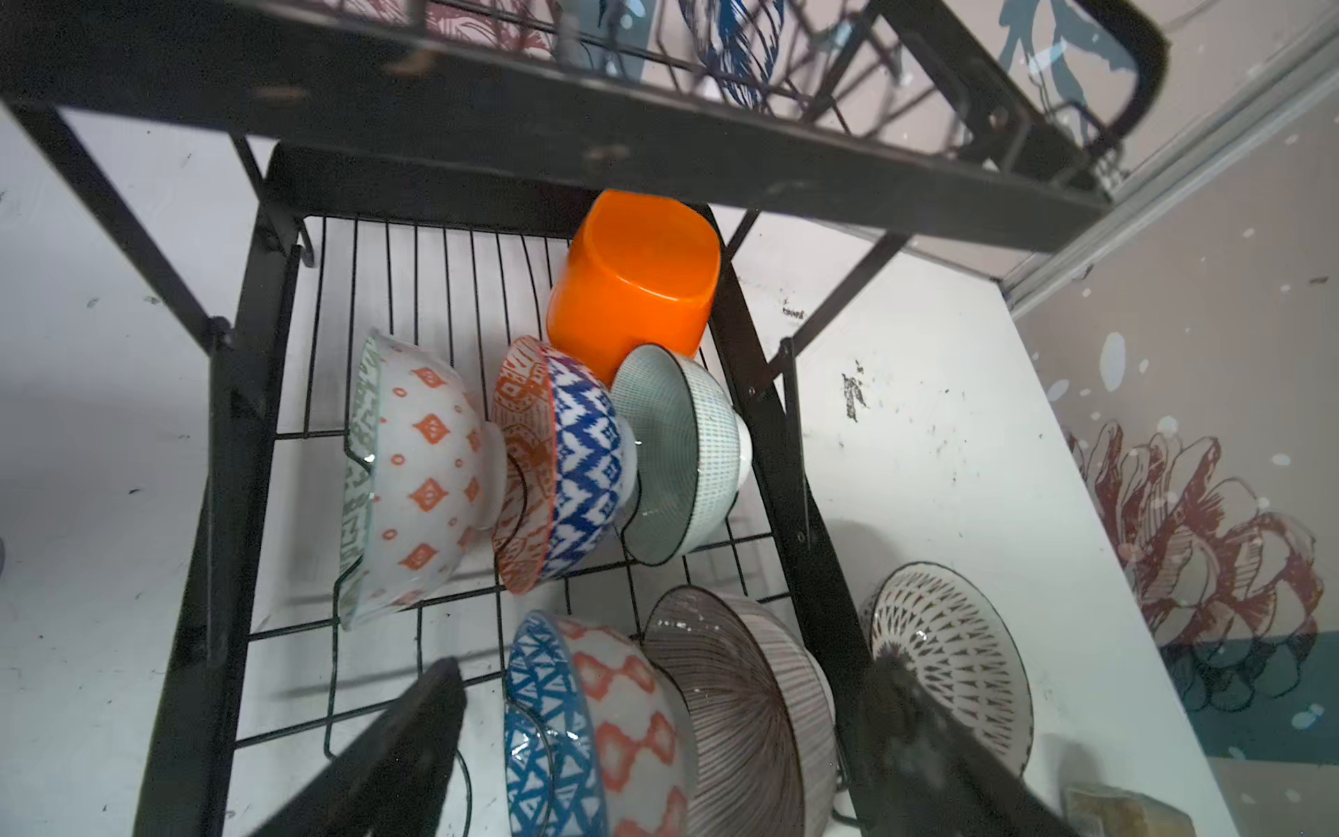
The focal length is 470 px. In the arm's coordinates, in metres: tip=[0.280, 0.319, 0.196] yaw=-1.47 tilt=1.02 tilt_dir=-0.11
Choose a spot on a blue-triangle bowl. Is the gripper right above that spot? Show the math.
Blue-triangle bowl: at (551, 724)
Going straight down, the gripper lands at: (591, 689)
Error right in the picture ≈ -0.011 m
Error up in the picture ≈ -0.009 m
Picture right, in the arm's axes = (cos(yaw), sin(yaw)) = (cos(-1.47), sin(-1.47)) = (0.101, -0.995)
Picture up, in the arm's axes = (-sin(yaw), cos(yaw)) = (0.995, 0.101)
Move = error right · picture right + error up · picture up = -0.011 · (0.101, -0.995) + (-0.009) · (0.995, 0.101) = (-0.010, 0.010) m
Target = tip + move = (0.280, 0.319) + (-0.010, 0.010) = (0.270, 0.329) m
Length of the move = √((-0.010)² + 0.010²) = 0.014 m
Lined up (within 0.02 m)? 0.014 < 0.02, so yes
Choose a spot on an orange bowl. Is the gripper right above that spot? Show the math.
Orange bowl: at (637, 282)
Going straight down, the gripper lands at: (591, 689)
Error right in the picture ≈ 0.016 m
Error up in the picture ≈ 0.185 m
Picture right, in the arm's axes = (cos(yaw), sin(yaw)) = (cos(-1.47), sin(-1.47)) = (0.101, -0.995)
Picture up, in the arm's axes = (-sin(yaw), cos(yaw)) = (0.995, 0.101)
Move = error right · picture right + error up · picture up = 0.016 · (0.101, -0.995) + 0.185 · (0.995, 0.101) = (0.186, 0.003) m
Target = tip + move = (0.280, 0.319) + (0.186, 0.003) = (0.466, 0.322) m
Length of the move = √(0.186² + 0.003²) = 0.186 m
Lined up (within 0.02 m)? 0.186 ≥ 0.02, so no
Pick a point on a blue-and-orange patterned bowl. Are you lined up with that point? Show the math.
Blue-and-orange patterned bowl: at (576, 464)
Going straight down, the gripper lands at: (591, 689)
Error right in the picture ≈ -0.011 m
Error up in the picture ≈ 0.074 m
Picture right, in the arm's axes = (cos(yaw), sin(yaw)) = (cos(-1.47), sin(-1.47)) = (0.101, -0.995)
Picture up, in the arm's axes = (-sin(yaw), cos(yaw)) = (0.995, 0.101)
Move = error right · picture right + error up · picture up = -0.011 · (0.101, -0.995) + 0.074 · (0.995, 0.101) = (0.073, 0.018) m
Target = tip + move = (0.280, 0.319) + (0.073, 0.018) = (0.353, 0.337) m
Length of the move = √(0.073² + 0.018²) = 0.075 m
Lined up (within 0.02 m)? 0.075 ≥ 0.02, so no
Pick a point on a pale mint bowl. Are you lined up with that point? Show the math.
Pale mint bowl: at (689, 457)
Going straight down, the gripper lands at: (591, 689)
Error right in the picture ≈ 0.043 m
Error up in the picture ≈ 0.090 m
Picture right, in the arm's axes = (cos(yaw), sin(yaw)) = (cos(-1.47), sin(-1.47)) = (0.101, -0.995)
Picture up, in the arm's axes = (-sin(yaw), cos(yaw)) = (0.995, 0.101)
Move = error right · picture right + error up · picture up = 0.043 · (0.101, -0.995) + 0.090 · (0.995, 0.101) = (0.094, -0.034) m
Target = tip + move = (0.280, 0.319) + (0.094, -0.034) = (0.374, 0.285) m
Length of the move = √(0.094² + (-0.034)²) = 0.100 m
Lined up (within 0.02 m)? 0.100 ≥ 0.02, so no
